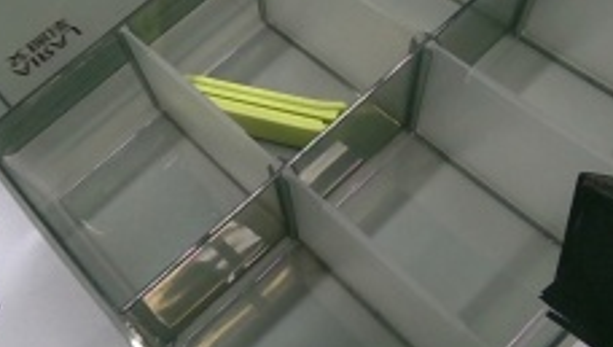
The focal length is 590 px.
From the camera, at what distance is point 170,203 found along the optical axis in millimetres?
178

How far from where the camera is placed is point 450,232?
0.555 ft

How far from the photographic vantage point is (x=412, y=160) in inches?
7.07

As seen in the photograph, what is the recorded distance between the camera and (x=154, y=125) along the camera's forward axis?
0.191 m

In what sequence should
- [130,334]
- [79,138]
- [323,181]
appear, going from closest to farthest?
[130,334], [323,181], [79,138]

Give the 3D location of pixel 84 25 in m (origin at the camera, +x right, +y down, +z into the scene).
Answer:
(-0.084, -0.056, 0.214)

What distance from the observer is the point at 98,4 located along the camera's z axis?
219 millimetres

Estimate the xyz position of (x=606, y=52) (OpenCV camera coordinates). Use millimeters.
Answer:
(84, -34, 179)

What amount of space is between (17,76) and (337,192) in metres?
0.110

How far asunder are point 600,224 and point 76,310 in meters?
0.138

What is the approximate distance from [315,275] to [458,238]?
0.041 metres

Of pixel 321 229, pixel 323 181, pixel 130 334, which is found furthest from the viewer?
pixel 323 181

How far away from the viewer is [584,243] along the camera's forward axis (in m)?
0.088

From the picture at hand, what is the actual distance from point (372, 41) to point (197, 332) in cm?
9.3

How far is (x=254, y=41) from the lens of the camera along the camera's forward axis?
8.01 inches

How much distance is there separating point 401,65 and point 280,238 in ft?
0.187

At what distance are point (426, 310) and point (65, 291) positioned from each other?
106mm

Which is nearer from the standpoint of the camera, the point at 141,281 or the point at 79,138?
the point at 141,281

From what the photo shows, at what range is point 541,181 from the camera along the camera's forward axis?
15.3 cm

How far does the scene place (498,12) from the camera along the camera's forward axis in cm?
17.2

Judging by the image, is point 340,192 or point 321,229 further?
point 340,192

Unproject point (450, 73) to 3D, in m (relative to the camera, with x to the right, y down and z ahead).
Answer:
(0.034, -0.024, 0.149)

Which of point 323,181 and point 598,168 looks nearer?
point 598,168
